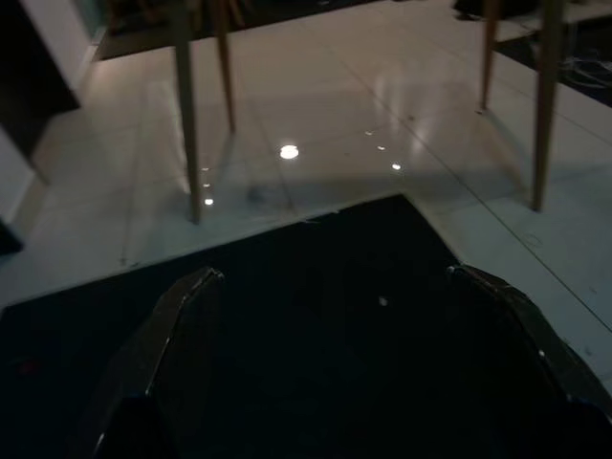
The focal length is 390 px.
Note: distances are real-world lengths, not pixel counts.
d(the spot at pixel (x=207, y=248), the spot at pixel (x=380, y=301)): 52.1 cm
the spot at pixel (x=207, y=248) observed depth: 113.7 cm
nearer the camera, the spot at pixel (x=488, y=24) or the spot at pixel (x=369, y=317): the spot at pixel (x=369, y=317)
